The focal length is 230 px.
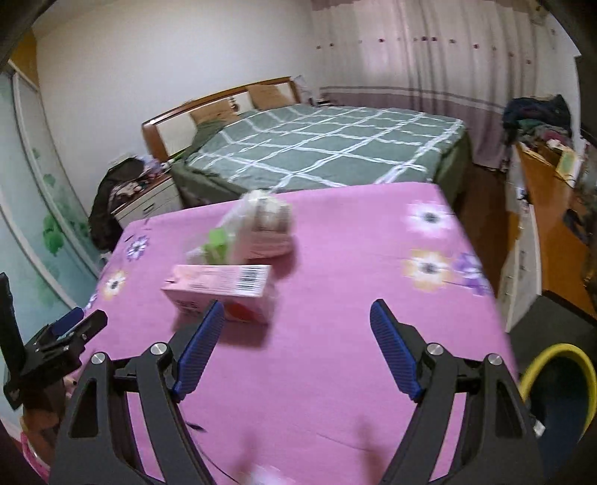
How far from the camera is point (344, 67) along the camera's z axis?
2.400 m

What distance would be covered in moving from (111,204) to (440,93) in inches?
135.74

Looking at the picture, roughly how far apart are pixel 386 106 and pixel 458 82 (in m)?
1.043

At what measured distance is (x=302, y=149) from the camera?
1.172 metres

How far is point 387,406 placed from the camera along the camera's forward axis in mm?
138

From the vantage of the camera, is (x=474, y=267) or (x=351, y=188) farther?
(x=351, y=188)

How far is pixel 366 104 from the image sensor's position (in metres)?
2.561

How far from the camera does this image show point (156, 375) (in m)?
0.056

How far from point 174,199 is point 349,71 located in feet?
8.877

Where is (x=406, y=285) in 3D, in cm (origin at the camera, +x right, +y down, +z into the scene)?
(11.9, 4.4, 22.4)

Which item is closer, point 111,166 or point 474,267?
point 474,267

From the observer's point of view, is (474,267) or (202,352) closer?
(202,352)

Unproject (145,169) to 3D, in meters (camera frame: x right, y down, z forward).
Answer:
(-1.290, -0.636, 1.583)

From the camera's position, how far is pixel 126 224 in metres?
1.486

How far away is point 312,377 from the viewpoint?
173 mm

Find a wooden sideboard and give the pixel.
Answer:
(552, 231)

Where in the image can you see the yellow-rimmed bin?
(556, 388)

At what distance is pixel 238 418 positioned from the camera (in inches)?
5.92

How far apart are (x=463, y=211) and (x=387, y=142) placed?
3.318ft
